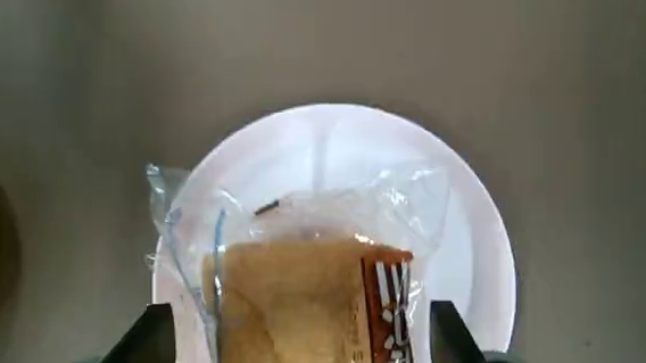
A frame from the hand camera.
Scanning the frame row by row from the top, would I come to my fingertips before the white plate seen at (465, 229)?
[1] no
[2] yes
[1]

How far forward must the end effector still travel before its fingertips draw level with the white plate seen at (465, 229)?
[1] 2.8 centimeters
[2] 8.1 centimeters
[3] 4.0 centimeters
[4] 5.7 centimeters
[2]

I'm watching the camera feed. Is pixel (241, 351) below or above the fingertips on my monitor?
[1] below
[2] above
[1]

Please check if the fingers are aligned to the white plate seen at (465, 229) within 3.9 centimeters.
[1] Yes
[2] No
[2]

